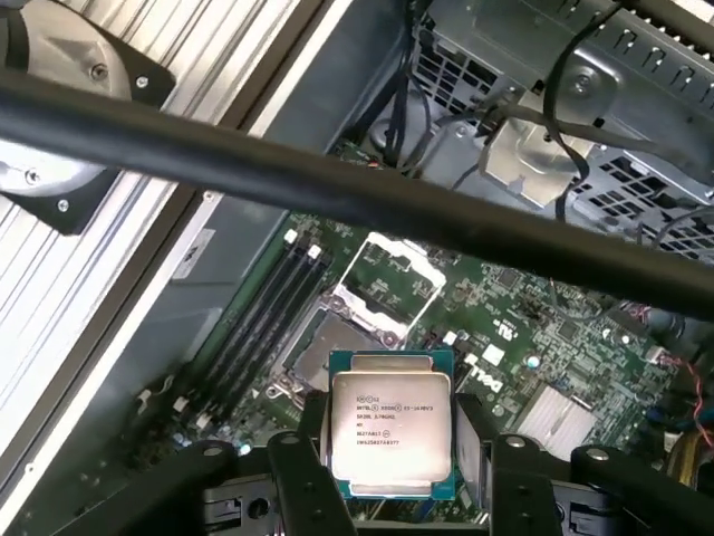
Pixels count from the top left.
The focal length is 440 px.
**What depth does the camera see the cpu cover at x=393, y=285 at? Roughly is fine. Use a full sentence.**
The cpu cover at x=393, y=285 is at a depth of 0.33 m.

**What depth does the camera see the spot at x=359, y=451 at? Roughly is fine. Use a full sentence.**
The spot at x=359, y=451 is at a depth of 0.15 m.

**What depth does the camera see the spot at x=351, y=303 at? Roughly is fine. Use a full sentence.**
The spot at x=351, y=303 is at a depth of 0.32 m.

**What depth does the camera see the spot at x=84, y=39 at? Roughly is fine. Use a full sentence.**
The spot at x=84, y=39 is at a depth of 0.32 m.

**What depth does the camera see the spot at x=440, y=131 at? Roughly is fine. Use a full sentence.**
The spot at x=440, y=131 is at a depth of 0.34 m.

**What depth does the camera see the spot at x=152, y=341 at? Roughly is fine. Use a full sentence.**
The spot at x=152, y=341 is at a depth of 0.25 m.

